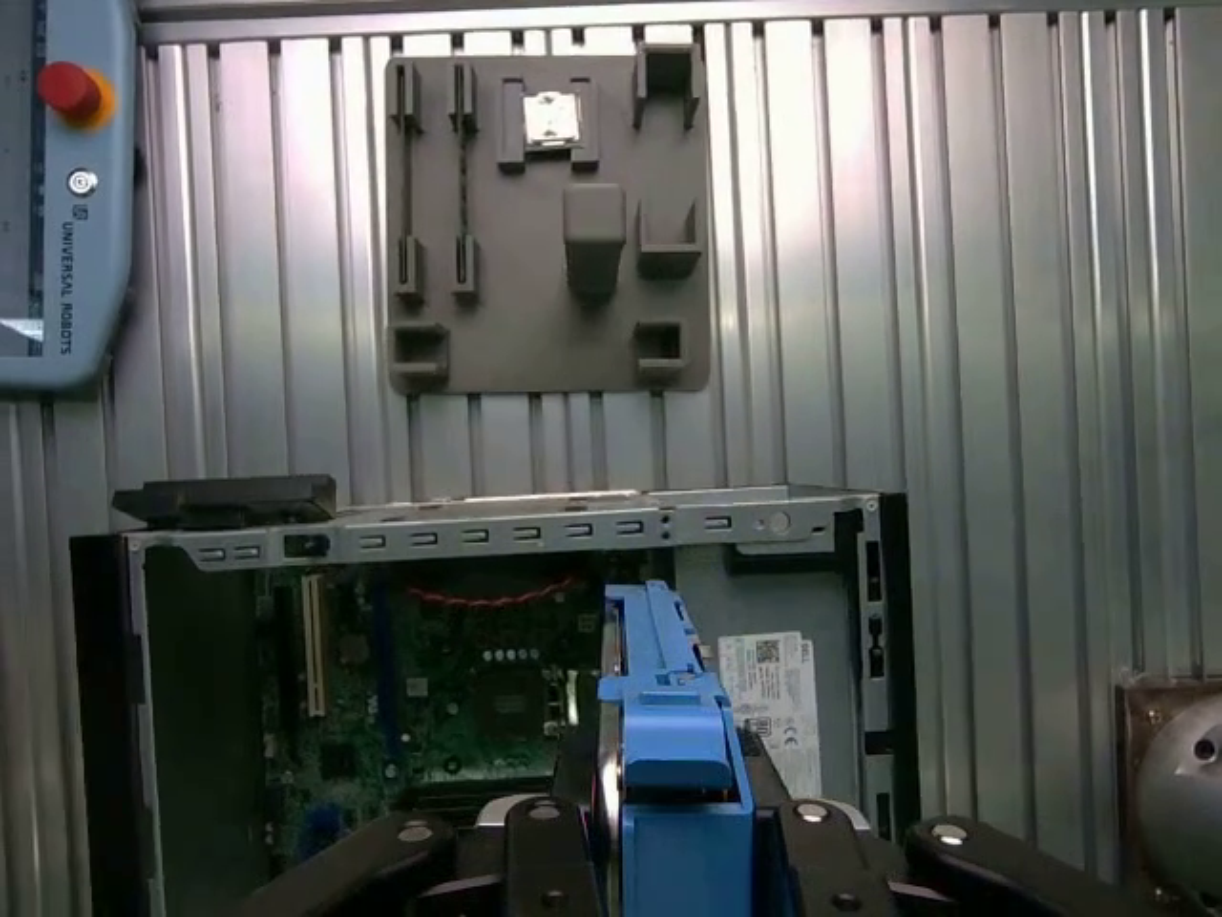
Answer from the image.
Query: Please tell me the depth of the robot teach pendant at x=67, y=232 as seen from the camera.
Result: It's 45.2 cm away.
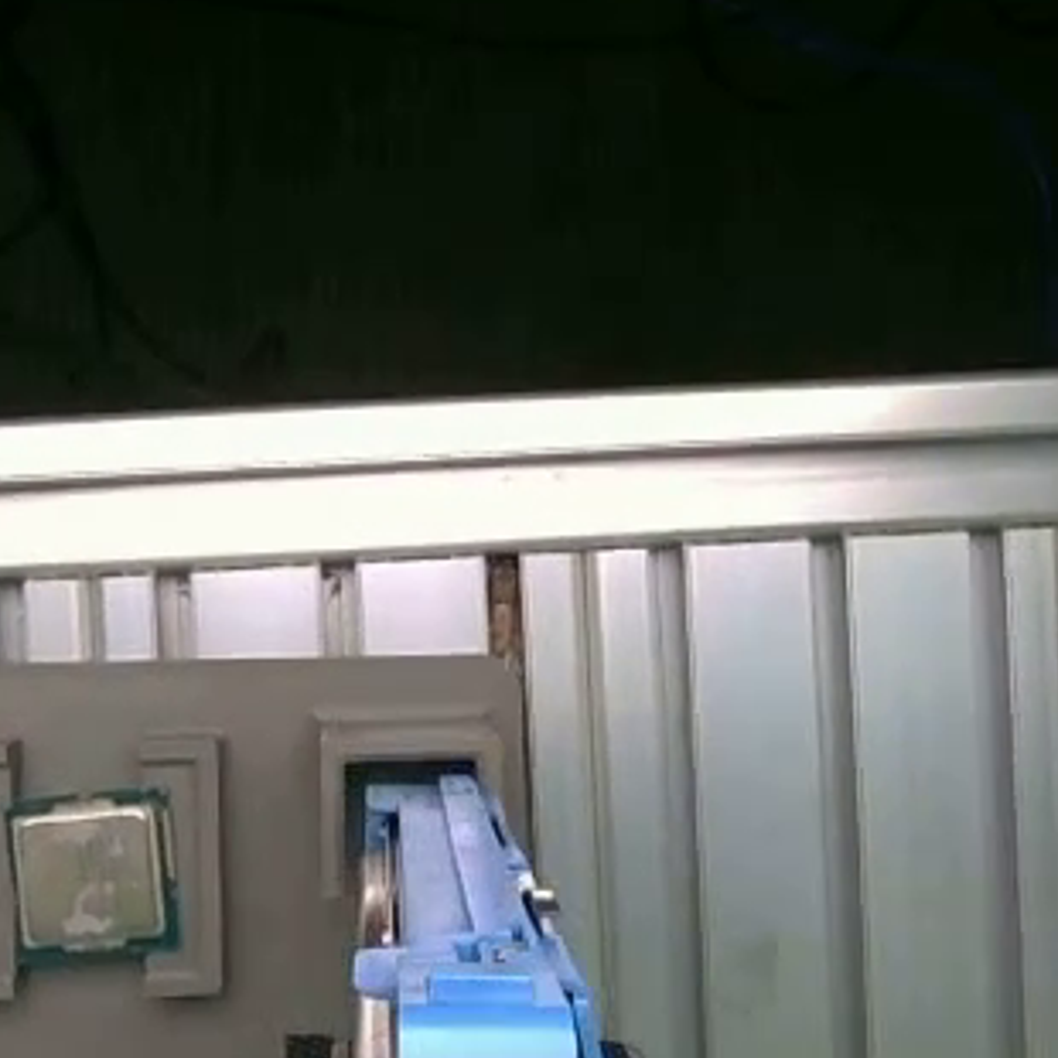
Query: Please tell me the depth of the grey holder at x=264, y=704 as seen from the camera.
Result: It's 31.8 cm away.
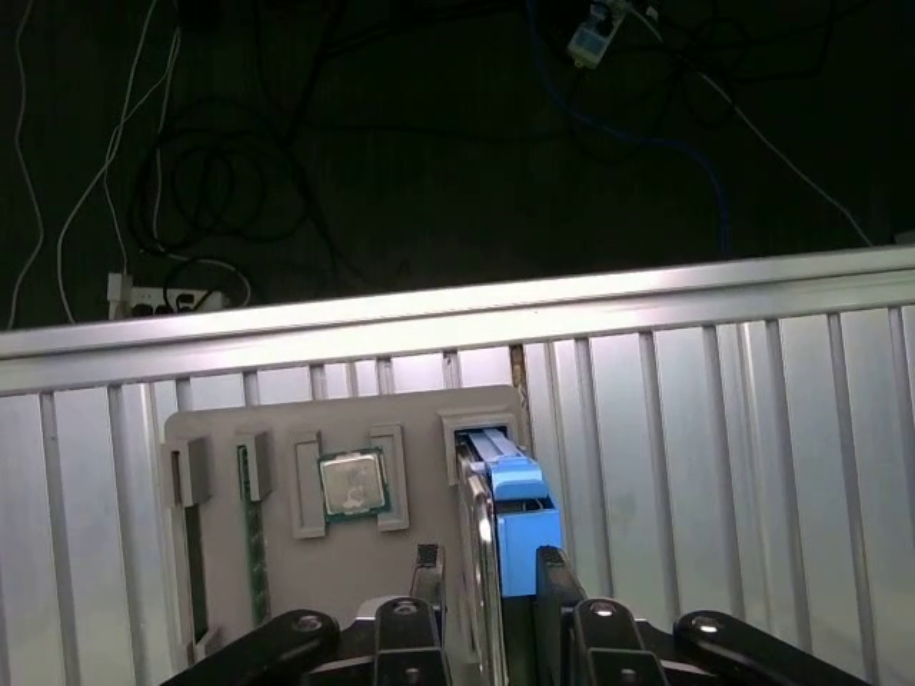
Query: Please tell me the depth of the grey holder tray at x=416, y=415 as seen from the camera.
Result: It's 32.9 cm away.
